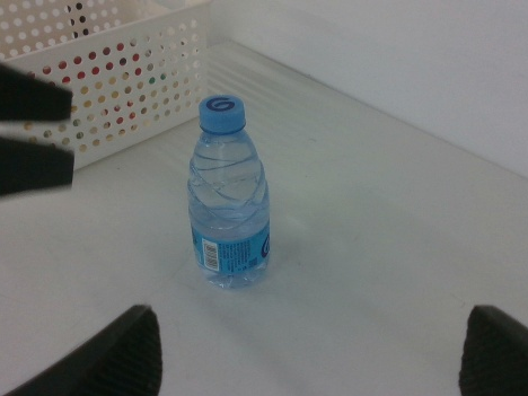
Would the gripper have to move left or right to meet the bottle at (229, 196)?
left
Along the line the hand is pointing, how far ahead of the fingertips does the bottle at (229, 196) lie in cm? Number only.
25.1
